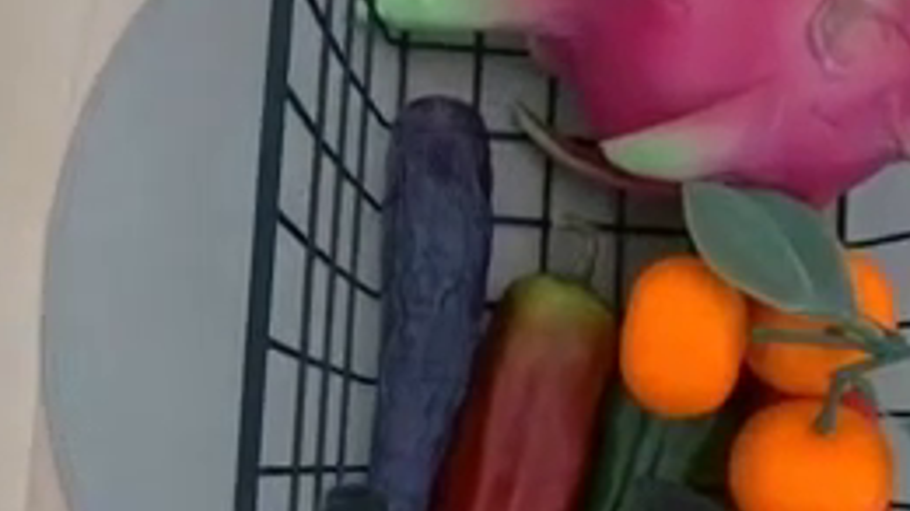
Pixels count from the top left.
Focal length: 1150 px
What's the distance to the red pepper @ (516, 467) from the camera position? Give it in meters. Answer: Around 0.340 m
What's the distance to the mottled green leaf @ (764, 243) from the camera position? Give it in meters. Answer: Around 0.296 m
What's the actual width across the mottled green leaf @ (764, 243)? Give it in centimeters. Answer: Around 4.9 cm
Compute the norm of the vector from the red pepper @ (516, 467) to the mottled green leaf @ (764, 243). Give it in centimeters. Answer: Around 9.6 cm
